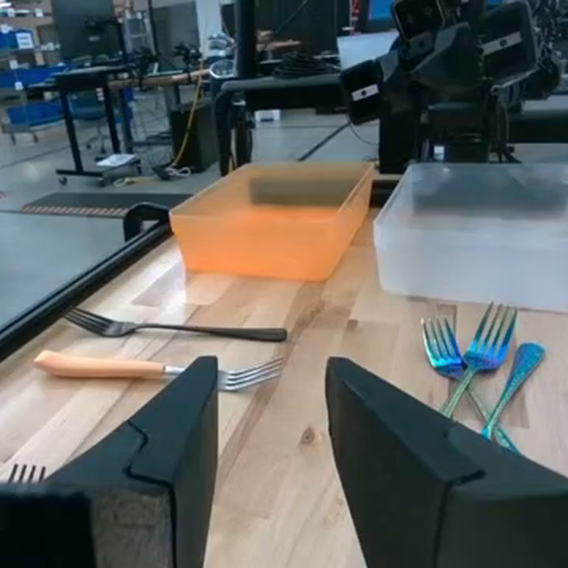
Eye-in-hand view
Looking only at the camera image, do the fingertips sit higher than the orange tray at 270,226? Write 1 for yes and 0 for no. 0.
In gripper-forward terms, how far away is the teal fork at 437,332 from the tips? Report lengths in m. ~0.283 meters.
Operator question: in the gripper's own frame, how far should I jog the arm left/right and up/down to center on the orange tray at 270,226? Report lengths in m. Right: 0.032 meters; down: 0.061 meters.
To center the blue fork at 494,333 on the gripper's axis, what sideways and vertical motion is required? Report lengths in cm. Right: 20.1 centimeters; down: 11.6 centimeters.
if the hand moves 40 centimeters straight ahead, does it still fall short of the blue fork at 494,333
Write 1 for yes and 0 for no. 0
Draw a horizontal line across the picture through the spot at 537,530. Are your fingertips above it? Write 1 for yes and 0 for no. 1.
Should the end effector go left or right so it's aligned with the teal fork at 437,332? Right.
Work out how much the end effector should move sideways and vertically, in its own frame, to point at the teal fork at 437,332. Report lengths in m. Right: 0.161 meters; down: 0.120 meters.
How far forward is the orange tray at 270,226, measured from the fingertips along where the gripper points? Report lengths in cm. ~40.5 centimeters.
